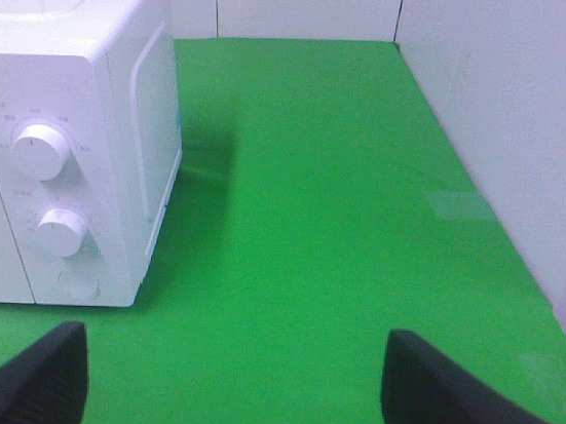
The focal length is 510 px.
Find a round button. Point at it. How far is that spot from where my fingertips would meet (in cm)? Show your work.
Where the fingertips would meet: at (242, 360), depth ≈ 12.0 cm
Round button: at (40, 149), depth ≈ 36.0 cm
Ahead = object depth − fingertip depth = 36.0 − 12.0 = 24.0 cm
Right of the fingertips ≈ -14.0 cm
Down from the fingertips ≈ -8.5 cm
Distance = √(ahead² + right² + down²) = √(24.0² + (-14.0)² + (-8.5)²) = 29.1 cm
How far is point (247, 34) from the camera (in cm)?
104.5
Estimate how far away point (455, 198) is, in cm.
62.0
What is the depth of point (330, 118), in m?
0.787
